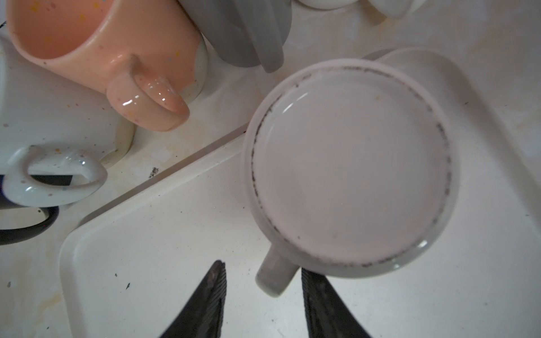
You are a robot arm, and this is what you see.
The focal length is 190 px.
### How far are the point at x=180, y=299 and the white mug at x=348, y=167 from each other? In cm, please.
Around 18.4 cm.

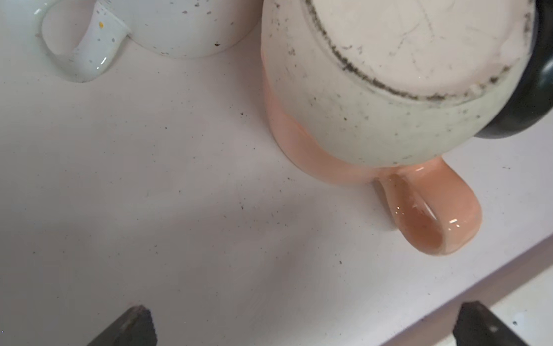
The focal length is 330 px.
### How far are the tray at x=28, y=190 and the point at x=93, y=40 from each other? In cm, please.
Around 7.3 cm.

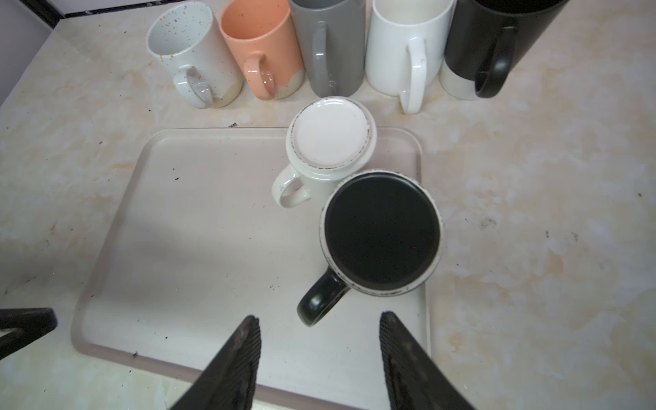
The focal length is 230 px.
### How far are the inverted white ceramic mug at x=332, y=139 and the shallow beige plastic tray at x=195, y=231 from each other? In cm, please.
Around 20.4 cm.

